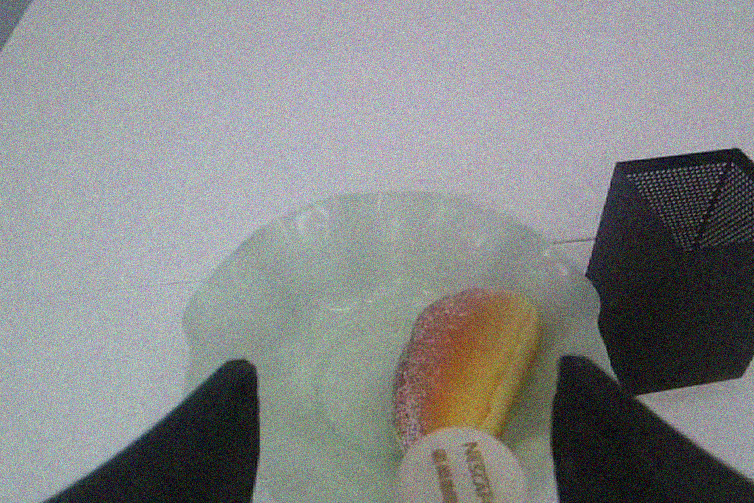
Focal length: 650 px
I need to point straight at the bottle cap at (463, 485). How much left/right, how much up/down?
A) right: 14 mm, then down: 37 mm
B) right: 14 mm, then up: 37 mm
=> A) right: 14 mm, then down: 37 mm
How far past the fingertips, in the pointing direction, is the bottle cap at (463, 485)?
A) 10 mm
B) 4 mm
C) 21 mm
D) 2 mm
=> C) 21 mm
